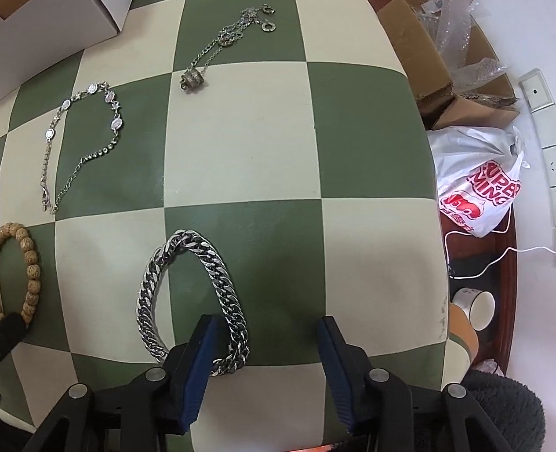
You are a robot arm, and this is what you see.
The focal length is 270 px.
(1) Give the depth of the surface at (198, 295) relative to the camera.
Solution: 12 cm
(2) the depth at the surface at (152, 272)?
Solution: 12 cm
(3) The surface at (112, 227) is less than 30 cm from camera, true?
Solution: yes
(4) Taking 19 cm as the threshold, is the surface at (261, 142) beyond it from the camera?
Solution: no
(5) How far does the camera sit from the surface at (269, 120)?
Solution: 12 cm
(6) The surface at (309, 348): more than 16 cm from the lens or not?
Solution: no
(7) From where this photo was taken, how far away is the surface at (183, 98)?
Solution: 12 cm
